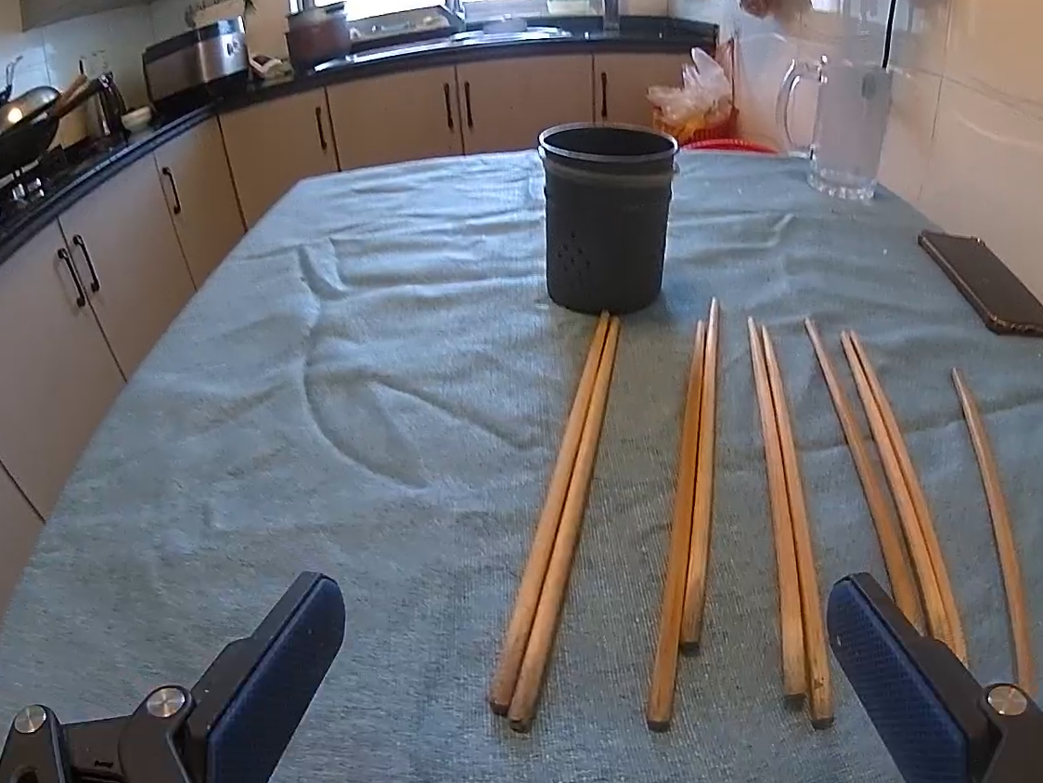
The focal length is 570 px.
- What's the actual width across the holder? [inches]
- The breadth of the holder is about 2.9 inches.
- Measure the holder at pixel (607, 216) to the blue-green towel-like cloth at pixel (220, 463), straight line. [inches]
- As the crow flies, the holder to the blue-green towel-like cloth is 9.7 inches.
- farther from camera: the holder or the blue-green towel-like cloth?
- Between the holder and the blue-green towel-like cloth, the object deeper in the scene is the holder.
